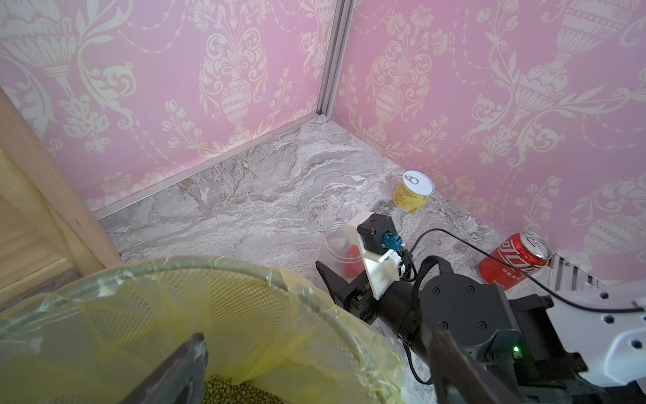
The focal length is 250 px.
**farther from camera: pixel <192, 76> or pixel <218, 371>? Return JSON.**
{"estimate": "pixel <192, 76>"}

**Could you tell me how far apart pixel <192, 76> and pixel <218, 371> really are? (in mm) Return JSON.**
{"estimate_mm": 460}

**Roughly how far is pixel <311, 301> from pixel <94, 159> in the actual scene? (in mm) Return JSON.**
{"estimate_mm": 484}

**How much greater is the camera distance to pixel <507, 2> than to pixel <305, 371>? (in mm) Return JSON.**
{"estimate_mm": 299}

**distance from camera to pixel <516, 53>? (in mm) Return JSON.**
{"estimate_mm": 495}

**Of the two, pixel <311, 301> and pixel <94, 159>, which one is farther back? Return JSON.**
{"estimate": "pixel <94, 159>"}

